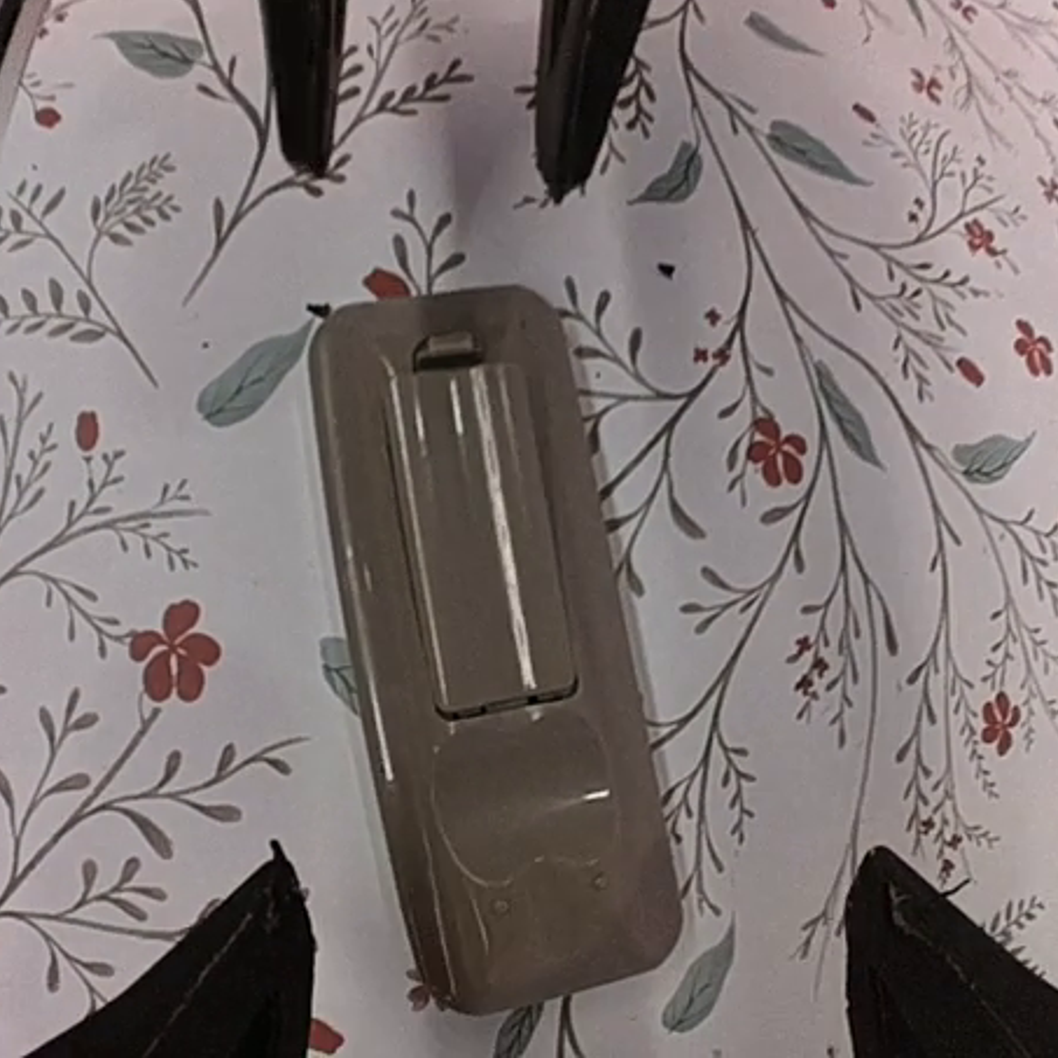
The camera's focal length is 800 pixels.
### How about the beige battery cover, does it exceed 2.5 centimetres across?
yes

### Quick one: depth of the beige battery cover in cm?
12.2 centimetres

